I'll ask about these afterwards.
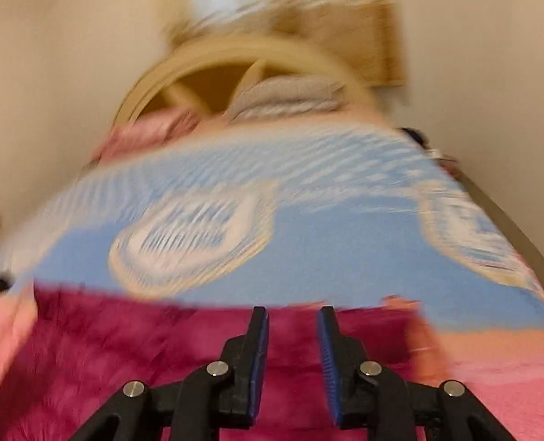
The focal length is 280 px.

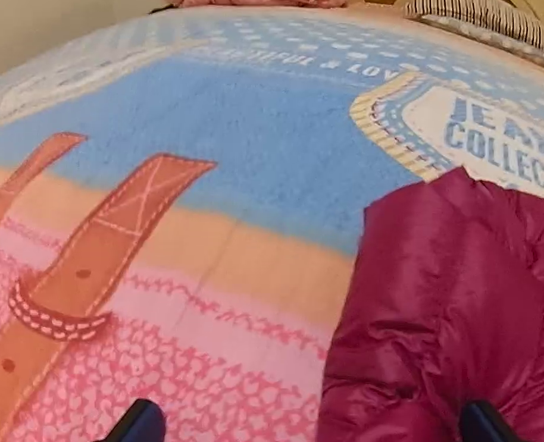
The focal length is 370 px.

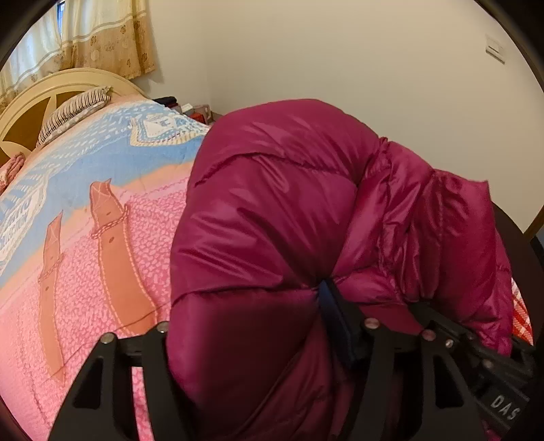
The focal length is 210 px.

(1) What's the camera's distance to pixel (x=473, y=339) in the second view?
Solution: Depth: 0.093 metres.
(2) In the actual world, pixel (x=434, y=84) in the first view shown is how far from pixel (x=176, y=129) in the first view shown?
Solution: About 1.498 metres, straight-line.
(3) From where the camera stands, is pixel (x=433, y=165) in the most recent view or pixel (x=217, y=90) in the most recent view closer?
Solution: Pixel (x=433, y=165) in the most recent view is the nearer one.
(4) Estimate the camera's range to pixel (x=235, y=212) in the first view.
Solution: 0.508 metres from the camera.
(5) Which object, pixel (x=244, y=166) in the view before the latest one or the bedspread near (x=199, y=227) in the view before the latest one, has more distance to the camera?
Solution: It's pixel (x=244, y=166) in the view before the latest one.
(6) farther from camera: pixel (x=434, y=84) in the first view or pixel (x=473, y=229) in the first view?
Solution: Farther: pixel (x=434, y=84) in the first view
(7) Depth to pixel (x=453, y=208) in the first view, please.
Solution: It's 0.407 metres away.
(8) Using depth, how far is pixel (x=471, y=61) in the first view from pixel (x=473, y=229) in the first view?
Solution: Roughly 1.539 metres in a straight line.
